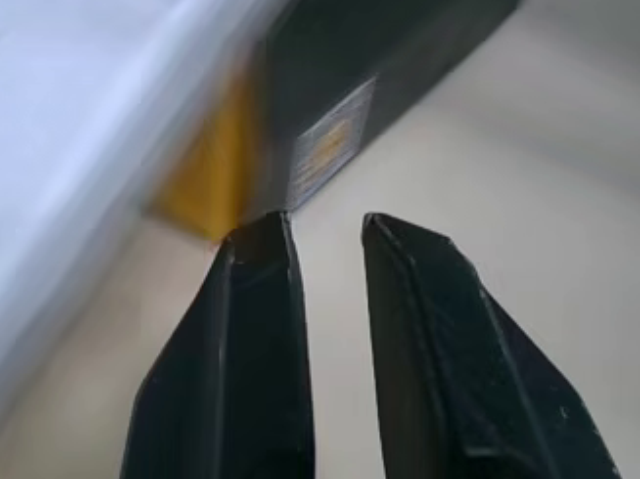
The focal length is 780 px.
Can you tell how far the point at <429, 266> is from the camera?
About 79 millimetres.
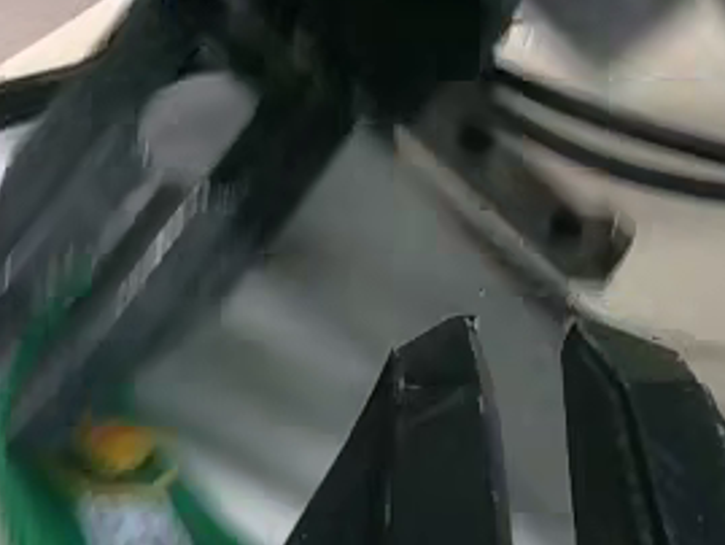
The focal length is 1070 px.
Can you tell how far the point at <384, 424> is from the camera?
About 78 millimetres.
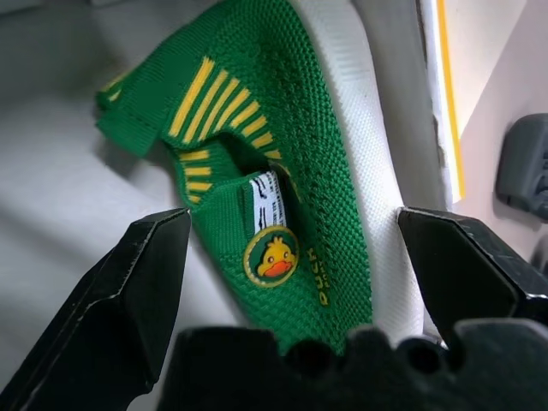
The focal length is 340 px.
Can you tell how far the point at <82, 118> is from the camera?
About 103 millimetres.
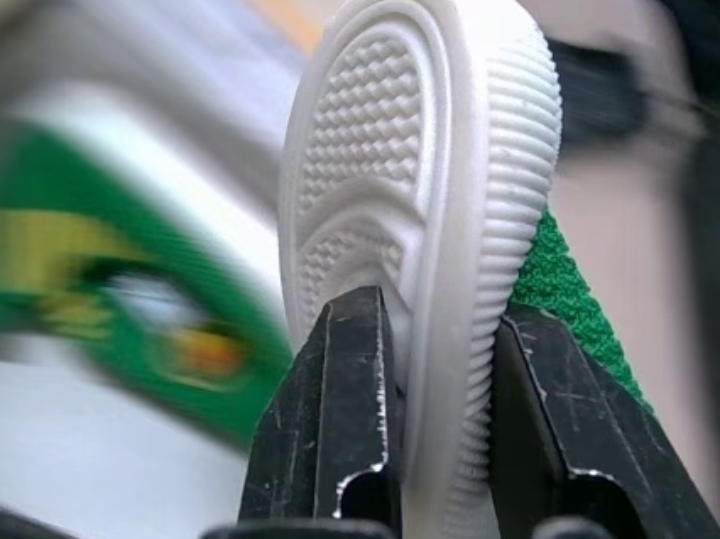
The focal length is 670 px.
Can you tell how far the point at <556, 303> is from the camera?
About 90 millimetres.
